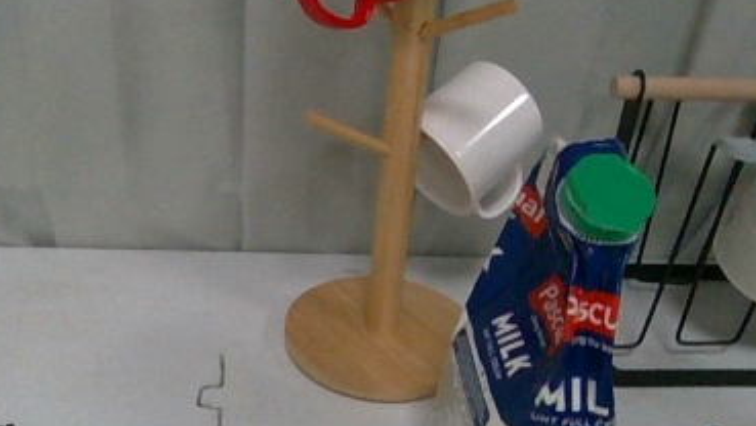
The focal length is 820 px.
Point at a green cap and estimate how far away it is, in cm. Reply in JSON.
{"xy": [607, 197], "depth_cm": 28.4}
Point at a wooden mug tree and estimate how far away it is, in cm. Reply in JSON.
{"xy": [371, 336], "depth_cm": 52.4}
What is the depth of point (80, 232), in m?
0.62
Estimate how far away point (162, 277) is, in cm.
60.7
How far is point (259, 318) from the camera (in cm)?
56.5
